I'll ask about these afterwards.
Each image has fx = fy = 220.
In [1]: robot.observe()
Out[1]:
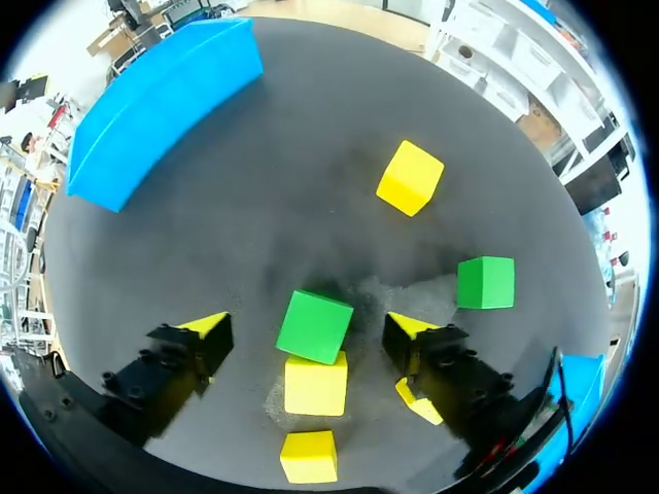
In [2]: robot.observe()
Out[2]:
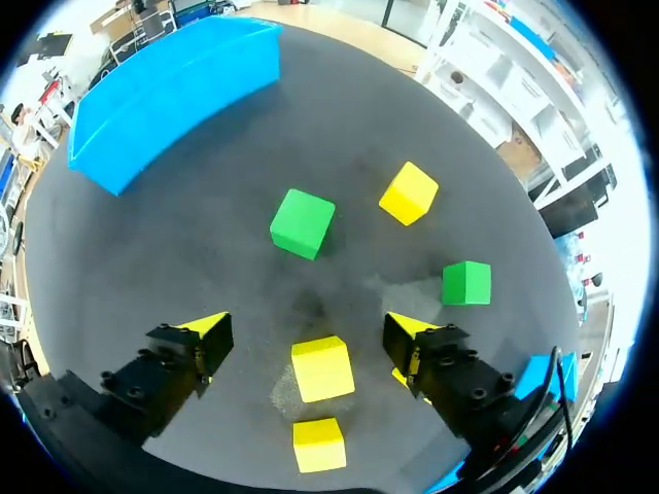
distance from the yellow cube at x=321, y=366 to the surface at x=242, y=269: 0.078 m
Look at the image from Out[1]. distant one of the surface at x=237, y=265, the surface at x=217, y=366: the surface at x=237, y=265
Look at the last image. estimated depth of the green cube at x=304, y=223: 0.118 m
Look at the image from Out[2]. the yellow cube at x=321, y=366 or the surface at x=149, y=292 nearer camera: the yellow cube at x=321, y=366
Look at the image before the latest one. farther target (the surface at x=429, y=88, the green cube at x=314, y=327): the surface at x=429, y=88
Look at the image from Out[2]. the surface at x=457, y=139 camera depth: 0.186 m
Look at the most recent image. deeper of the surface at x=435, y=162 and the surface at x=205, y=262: the surface at x=435, y=162
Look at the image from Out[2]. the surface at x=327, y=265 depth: 0.140 m
